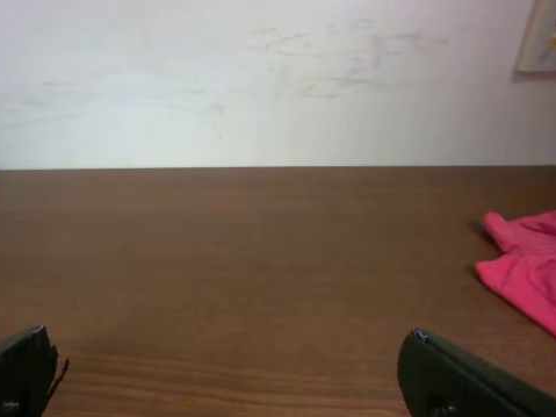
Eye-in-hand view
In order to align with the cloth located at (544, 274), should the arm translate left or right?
Right
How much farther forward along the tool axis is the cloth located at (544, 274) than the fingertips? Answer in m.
Roughly 0.216 metres
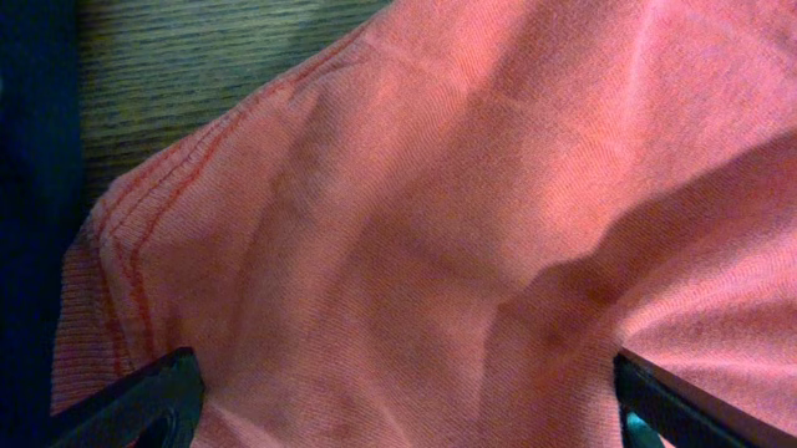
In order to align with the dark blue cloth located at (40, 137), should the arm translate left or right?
Left
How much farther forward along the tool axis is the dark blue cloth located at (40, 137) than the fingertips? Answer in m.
Roughly 0.018 metres
